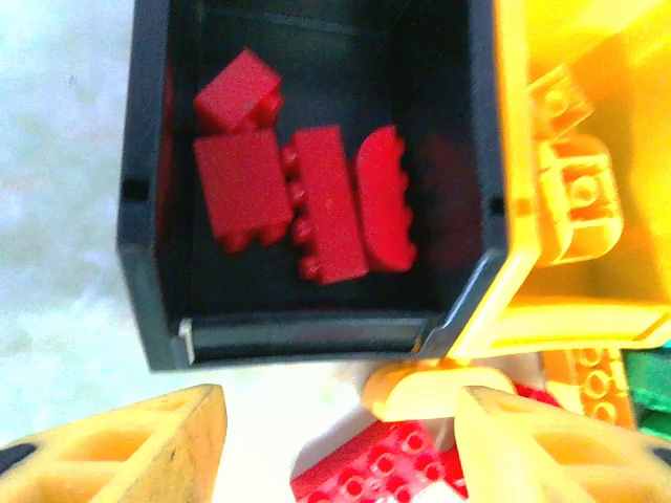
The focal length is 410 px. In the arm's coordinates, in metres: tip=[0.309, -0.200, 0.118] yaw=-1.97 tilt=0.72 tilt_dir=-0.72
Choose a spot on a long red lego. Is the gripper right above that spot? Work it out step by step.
Long red lego: at (325, 227)
Going straight down, the gripper lands at: (293, 355)
Error right in the picture ≈ 0.012 m
Error up in the picture ≈ 0.051 m
Picture right, in the arm's axes = (cos(yaw), sin(yaw)) = (cos(-1.97), sin(-1.97)) = (-0.389, -0.921)
Picture up, in the arm's axes = (-sin(yaw), cos(yaw)) = (0.921, -0.389)
Move = error right * picture right + error up * picture up = 0.012 * (-0.389, -0.921) + 0.051 * (0.921, -0.389) = (0.042, -0.031) m
Target = tip + move = (0.309, -0.200) + (0.042, -0.031) = (0.351, -0.231) m
Length of the move = sqrt(0.042^2 + (-0.031)^2) = 0.052 m
Lined up (within 0.02 m)? 0.052 >= 0.02, so no
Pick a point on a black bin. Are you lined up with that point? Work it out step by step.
Black bin: at (364, 65)
Going straight down, the gripper lands at: (293, 355)
Error right in the picture ≈ 0.038 m
Error up in the picture ≈ 0.147 m
Picture right, in the arm's axes = (cos(yaw), sin(yaw)) = (cos(-1.97), sin(-1.97)) = (-0.389, -0.921)
Picture up, in the arm's axes = (-sin(yaw), cos(yaw)) = (0.921, -0.389)
Move = error right * picture right + error up * picture up = 0.038 * (-0.389, -0.921) + 0.147 * (0.921, -0.389) = (0.121, -0.092) m
Target = tip + move = (0.309, -0.200) + (0.121, -0.092) = (0.430, -0.292) m
Length of the move = sqrt(0.121^2 + (-0.092)^2) = 0.152 m
Lined up (within 0.02 m)? 0.152 >= 0.02, so no
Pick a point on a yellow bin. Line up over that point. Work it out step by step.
Yellow bin: at (615, 68)
Going straight down, the gripper lands at: (293, 355)
Error right in the picture ≈ 0.173 m
Error up in the picture ≈ 0.151 m
Picture right, in the arm's axes = (cos(yaw), sin(yaw)) = (cos(-1.97), sin(-1.97)) = (-0.389, -0.921)
Picture up, in the arm's axes = (-sin(yaw), cos(yaw)) = (0.921, -0.389)
Move = error right * picture right + error up * picture up = 0.173 * (-0.389, -0.921) + 0.151 * (0.921, -0.389) = (0.072, -0.218) m
Target = tip + move = (0.309, -0.200) + (0.072, -0.218) = (0.381, -0.418) m
Length of the move = sqrt(0.072^2 + (-0.218)^2) = 0.230 m
Already lined up (within 0.02 m)? 0.230 >= 0.02, so no
